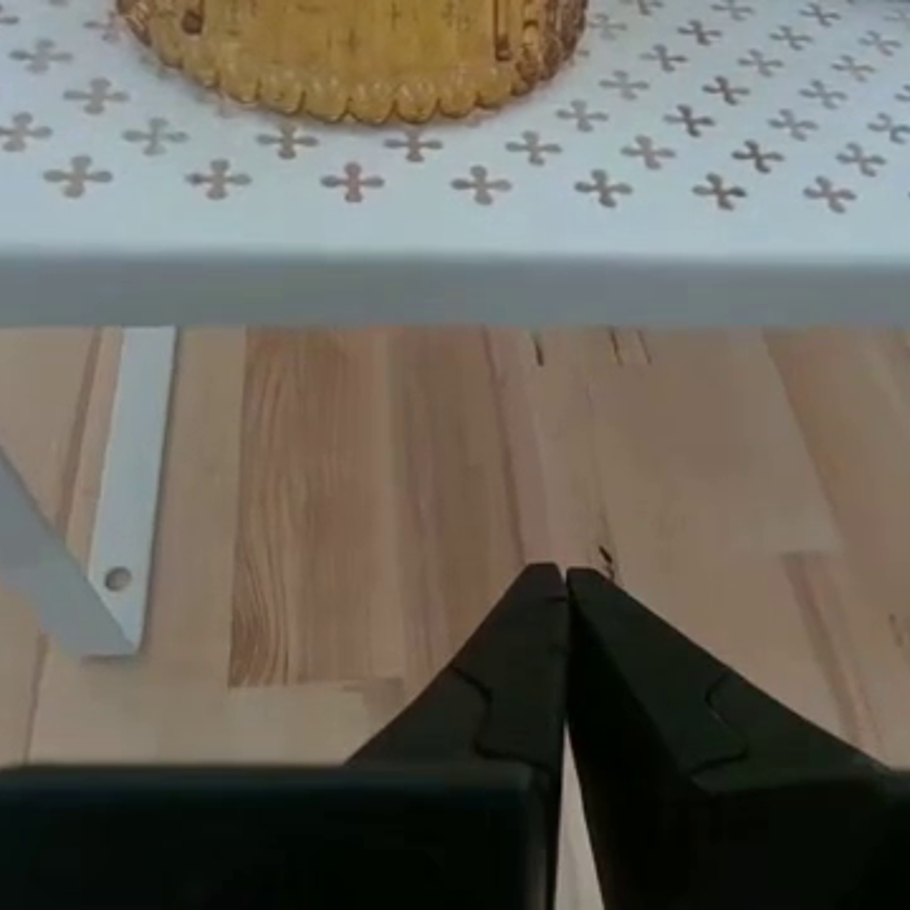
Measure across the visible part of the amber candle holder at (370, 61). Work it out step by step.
Actual size ≈ 5.3 cm
Edge pixels: (165, 61), (564, 61)
Size in pixels = 564 − 165 = 399 px
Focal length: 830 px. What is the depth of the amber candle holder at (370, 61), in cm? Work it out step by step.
Depth = focal length × actual size / size in pixels = 830 × 5.3 / 399 = 11.0 cm
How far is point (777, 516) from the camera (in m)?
0.24
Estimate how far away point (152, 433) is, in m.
0.23
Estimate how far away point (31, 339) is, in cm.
24.3
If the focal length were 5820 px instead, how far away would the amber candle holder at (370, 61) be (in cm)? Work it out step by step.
Depth = focal length × actual size / size in pixels = 5820 × 5.3 / 399 = 77.3 cm
